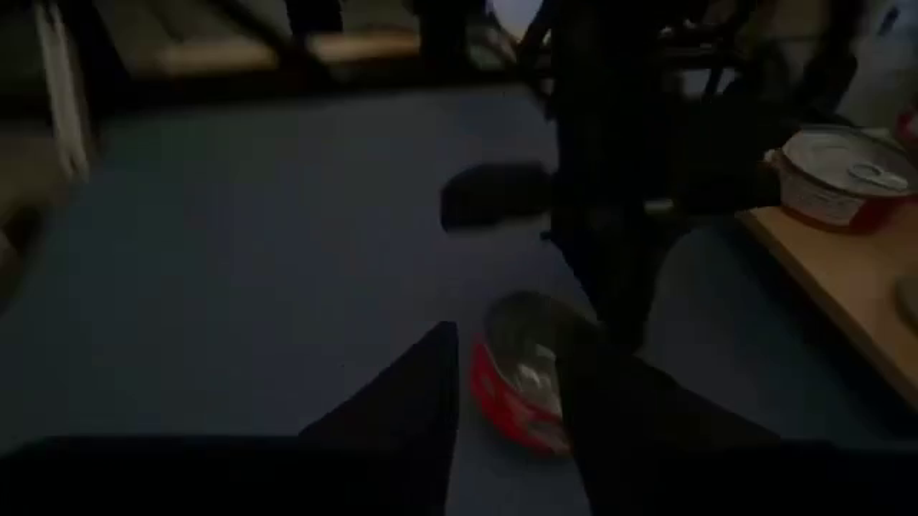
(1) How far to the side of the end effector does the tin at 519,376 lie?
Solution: 1.8 cm right
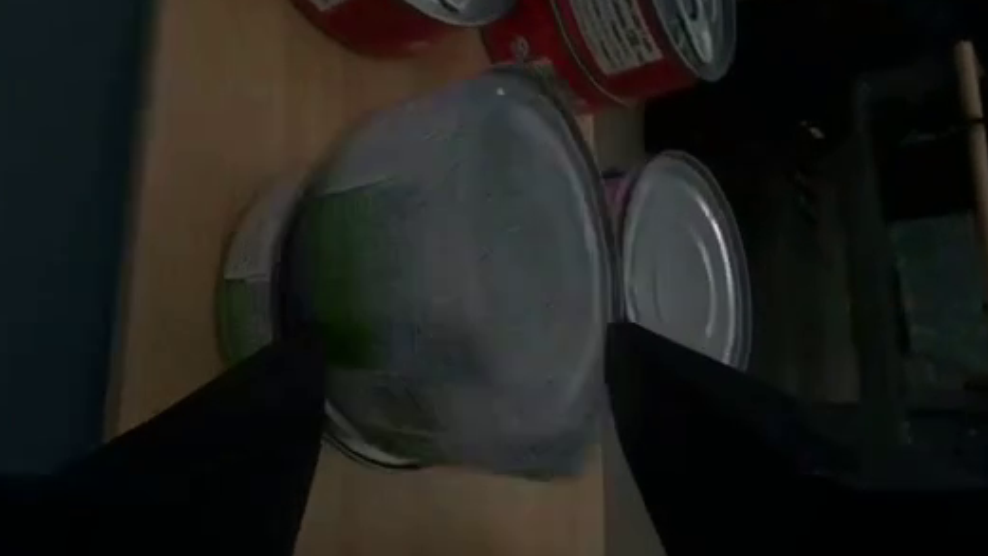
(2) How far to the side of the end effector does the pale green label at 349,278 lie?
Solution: 2.1 cm left
